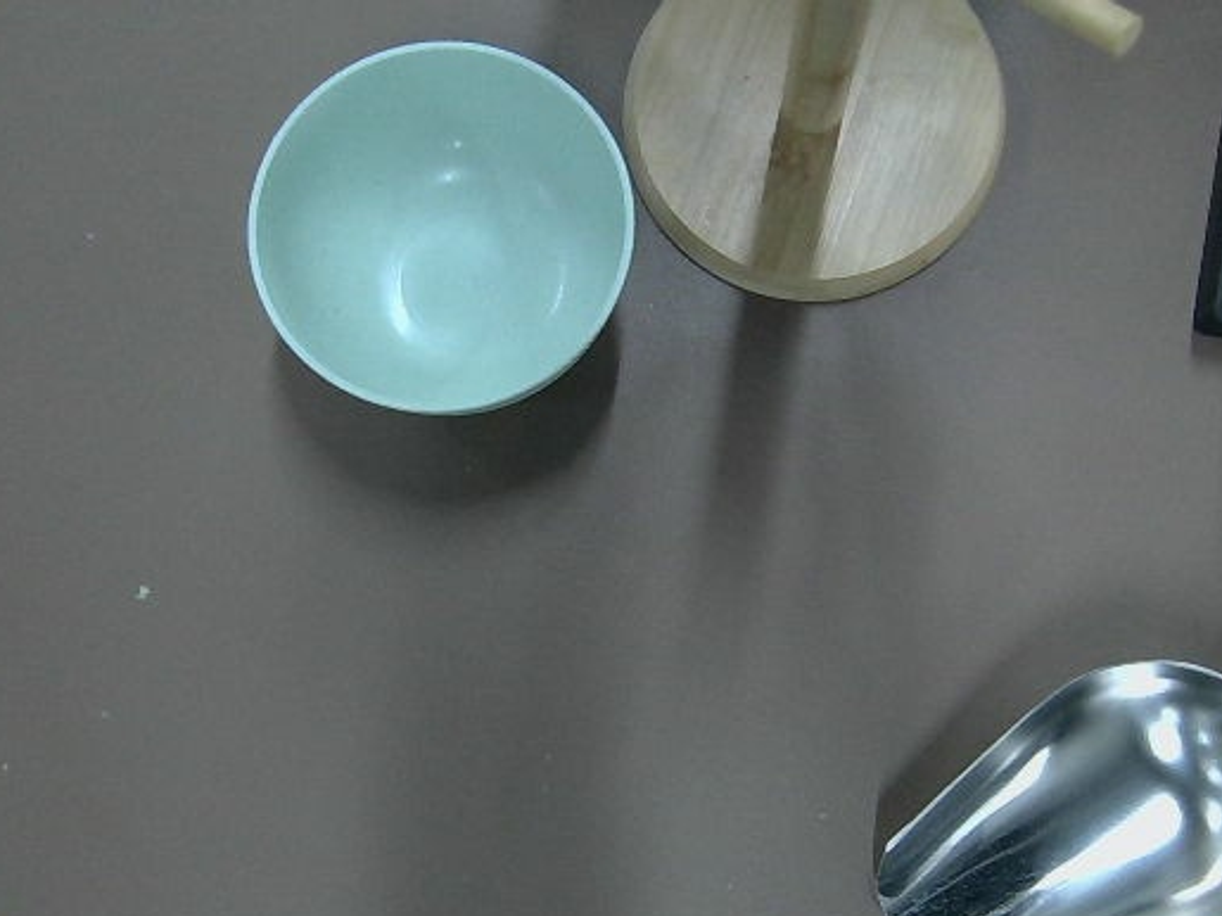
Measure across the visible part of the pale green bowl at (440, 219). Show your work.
Real size ~ 13.3 cm
Opposite edges: (250, 227), (632, 227)
Size in the image = 632 - 250 = 382 px
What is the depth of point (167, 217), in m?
0.441
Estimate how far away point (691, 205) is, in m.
0.428
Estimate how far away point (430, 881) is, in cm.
41.2
